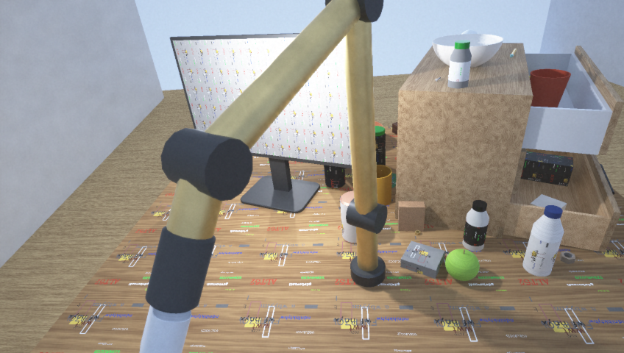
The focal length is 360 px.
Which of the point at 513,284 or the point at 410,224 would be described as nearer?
the point at 513,284

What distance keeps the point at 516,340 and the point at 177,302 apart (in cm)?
61.6

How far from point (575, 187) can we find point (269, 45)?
94.1cm

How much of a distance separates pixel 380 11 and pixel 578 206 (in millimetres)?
808

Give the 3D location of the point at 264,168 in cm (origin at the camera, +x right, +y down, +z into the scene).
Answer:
(-17.4, -2.8, 132.3)

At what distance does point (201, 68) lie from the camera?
1036 millimetres

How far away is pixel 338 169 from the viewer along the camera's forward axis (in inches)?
44.16

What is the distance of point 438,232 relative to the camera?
3.061ft

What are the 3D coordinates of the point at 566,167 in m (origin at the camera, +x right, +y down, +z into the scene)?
(0.716, -0.026, 1.017)

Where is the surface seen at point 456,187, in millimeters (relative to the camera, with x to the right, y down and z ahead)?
(350, 26, 875)

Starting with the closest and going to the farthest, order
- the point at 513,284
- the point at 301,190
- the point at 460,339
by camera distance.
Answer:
the point at 460,339 → the point at 513,284 → the point at 301,190

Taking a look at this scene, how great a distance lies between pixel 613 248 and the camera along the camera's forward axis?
2.720 feet

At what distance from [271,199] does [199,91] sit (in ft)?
1.28

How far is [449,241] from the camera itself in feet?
2.95

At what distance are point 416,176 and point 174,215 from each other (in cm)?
68.9

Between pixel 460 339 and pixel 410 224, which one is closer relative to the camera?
pixel 460 339

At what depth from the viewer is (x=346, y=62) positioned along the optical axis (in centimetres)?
56.3

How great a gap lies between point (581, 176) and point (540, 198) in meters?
0.20

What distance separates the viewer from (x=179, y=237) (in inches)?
13.17

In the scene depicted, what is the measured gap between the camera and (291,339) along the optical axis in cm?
70.0

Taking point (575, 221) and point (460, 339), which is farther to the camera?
point (575, 221)

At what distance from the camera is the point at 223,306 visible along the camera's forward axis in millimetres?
786

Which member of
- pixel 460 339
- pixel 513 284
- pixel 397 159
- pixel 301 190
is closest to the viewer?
pixel 460 339
